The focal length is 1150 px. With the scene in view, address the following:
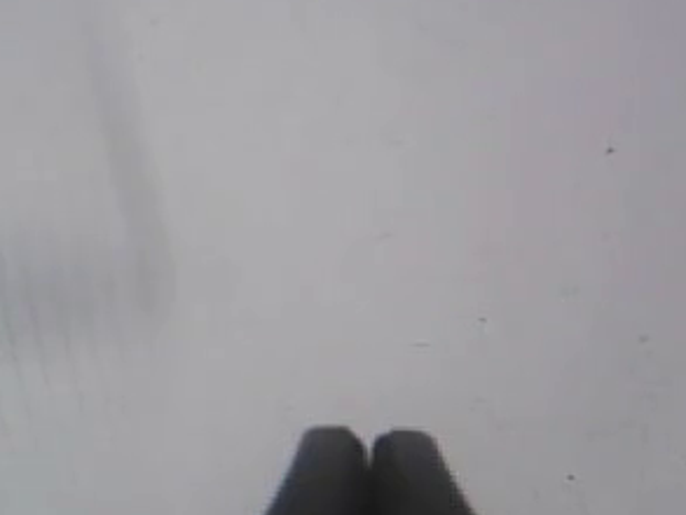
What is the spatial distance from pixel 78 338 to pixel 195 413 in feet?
0.106

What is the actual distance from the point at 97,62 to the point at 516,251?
102 mm

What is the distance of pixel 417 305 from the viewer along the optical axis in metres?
0.259

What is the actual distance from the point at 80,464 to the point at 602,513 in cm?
12.2

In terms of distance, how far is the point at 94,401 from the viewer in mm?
270

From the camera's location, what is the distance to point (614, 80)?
24.6 centimetres

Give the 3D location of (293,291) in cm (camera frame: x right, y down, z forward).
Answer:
(-1.1, 0.8, 26.1)

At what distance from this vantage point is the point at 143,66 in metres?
0.256

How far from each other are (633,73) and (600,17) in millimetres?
14

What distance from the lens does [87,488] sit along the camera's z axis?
0.274 metres

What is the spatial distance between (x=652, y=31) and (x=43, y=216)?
0.140 meters

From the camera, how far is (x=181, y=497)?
0.893ft

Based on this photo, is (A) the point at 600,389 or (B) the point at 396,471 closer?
(B) the point at 396,471

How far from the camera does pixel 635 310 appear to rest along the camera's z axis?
254mm

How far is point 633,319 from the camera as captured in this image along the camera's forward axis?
25.4 centimetres

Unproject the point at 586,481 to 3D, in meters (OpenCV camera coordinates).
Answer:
(0.055, 0.051, 0.261)

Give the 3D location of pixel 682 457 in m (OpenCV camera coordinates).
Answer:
(0.076, 0.045, 0.258)

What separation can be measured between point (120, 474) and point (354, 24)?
118 millimetres

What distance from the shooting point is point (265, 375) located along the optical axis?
26.5 cm

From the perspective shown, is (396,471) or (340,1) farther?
(340,1)
